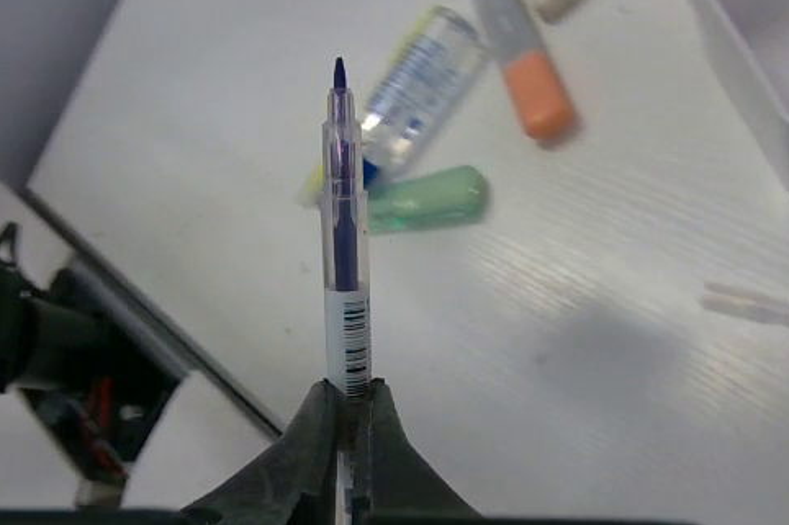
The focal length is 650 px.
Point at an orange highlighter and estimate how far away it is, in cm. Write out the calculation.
Location: (544, 105)
Edges: (497, 63), (540, 42)
Size in the image = √((540 − 497)² + (63 − 42)²) = 48 px
Real size ≈ 2.3 cm
Distance = focal length × real size ÷ size in the image = 650 × 2.3 ÷ 48 = 31.1 cm
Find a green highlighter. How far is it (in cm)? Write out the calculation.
Location: (449, 198)
Edges: (424, 177), (431, 227)
Size in the image = √((431 − 424)² + (227 − 177)²) = 50 px
Real size ≈ 2.7 cm
Distance = focal length × real size ÷ size in the image = 650 × 2.7 ÷ 50 = 35.1 cm
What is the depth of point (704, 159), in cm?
27.9
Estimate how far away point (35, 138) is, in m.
0.664
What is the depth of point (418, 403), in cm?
33.1
